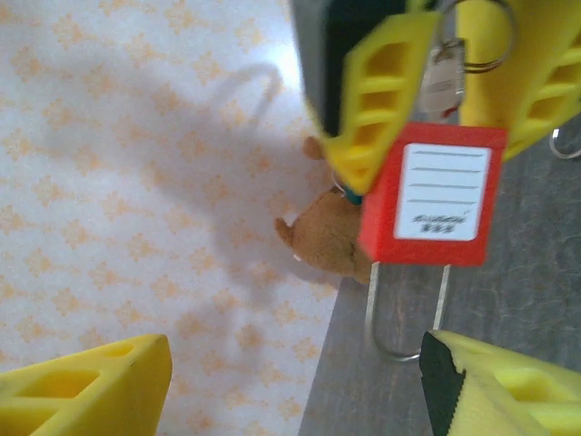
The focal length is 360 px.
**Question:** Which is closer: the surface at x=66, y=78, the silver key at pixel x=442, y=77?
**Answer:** silver key at pixel x=442, y=77

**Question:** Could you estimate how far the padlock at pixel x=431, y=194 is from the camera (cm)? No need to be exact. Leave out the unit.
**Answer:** 11

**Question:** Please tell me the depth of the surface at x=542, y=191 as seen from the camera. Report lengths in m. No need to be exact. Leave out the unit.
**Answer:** 0.26

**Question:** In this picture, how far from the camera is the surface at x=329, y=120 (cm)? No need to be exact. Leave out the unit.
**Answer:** 9

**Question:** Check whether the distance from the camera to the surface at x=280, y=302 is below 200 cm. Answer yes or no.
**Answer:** yes

